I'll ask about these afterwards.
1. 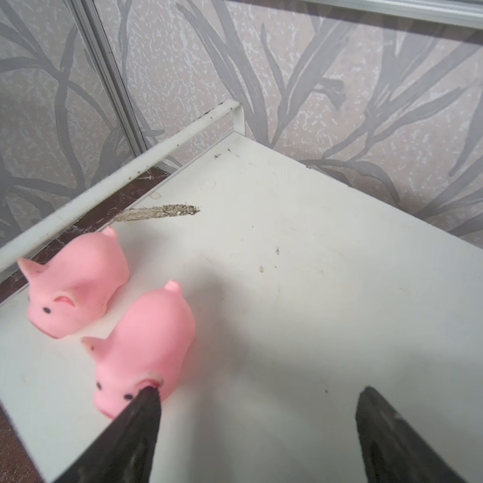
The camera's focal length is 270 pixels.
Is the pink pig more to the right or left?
Left.
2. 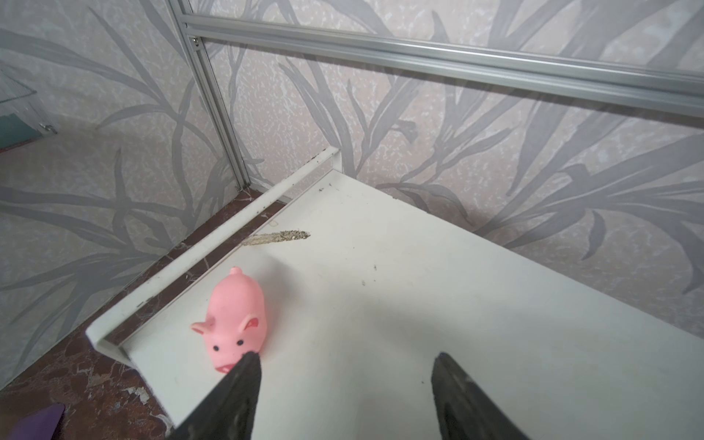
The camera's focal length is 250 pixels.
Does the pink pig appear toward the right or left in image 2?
Left.
